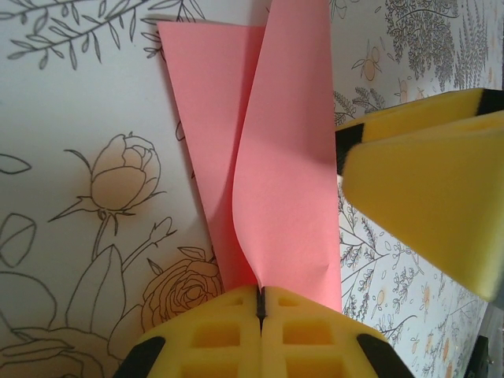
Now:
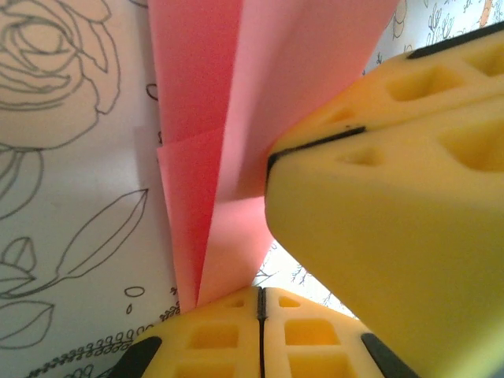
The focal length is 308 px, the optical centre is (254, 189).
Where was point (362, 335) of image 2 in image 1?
on the gripper
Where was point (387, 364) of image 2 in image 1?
on the gripper
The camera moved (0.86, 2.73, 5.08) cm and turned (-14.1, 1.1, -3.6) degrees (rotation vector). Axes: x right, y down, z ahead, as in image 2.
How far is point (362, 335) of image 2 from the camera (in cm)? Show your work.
Same point in image 1: it moves with the camera, so can't triangulate
Depth ≈ 6.3 cm
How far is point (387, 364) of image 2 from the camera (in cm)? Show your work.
Same point in image 1: it moves with the camera, so can't triangulate
Depth ≈ 5.4 cm
